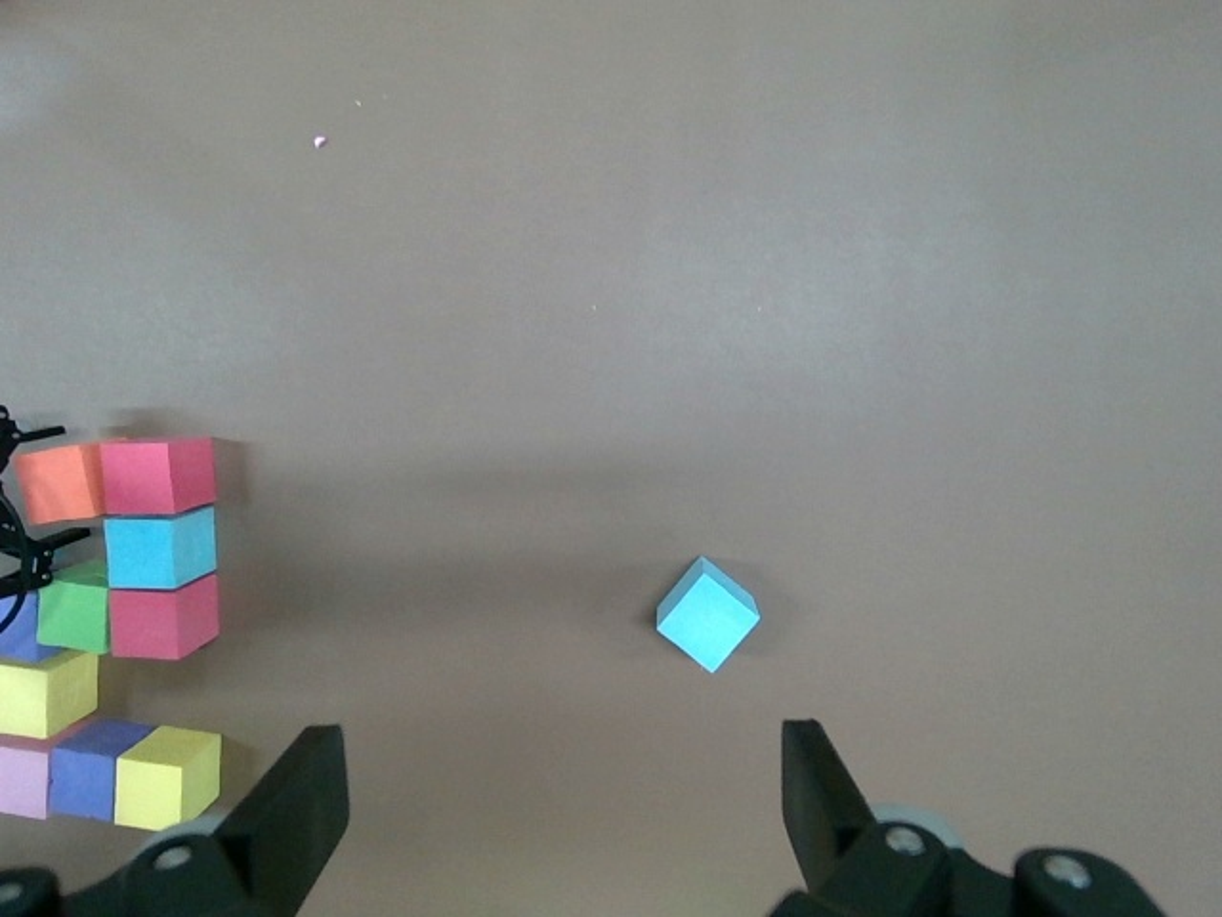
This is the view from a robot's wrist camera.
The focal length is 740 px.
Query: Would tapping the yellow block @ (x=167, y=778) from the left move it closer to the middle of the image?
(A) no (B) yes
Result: (B) yes
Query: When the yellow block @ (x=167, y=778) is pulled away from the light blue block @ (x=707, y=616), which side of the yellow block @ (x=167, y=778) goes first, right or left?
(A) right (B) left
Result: (B) left
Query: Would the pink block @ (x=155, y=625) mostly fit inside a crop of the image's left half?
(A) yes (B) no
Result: (A) yes
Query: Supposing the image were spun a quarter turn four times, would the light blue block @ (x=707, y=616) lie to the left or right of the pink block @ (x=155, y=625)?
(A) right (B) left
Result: (A) right
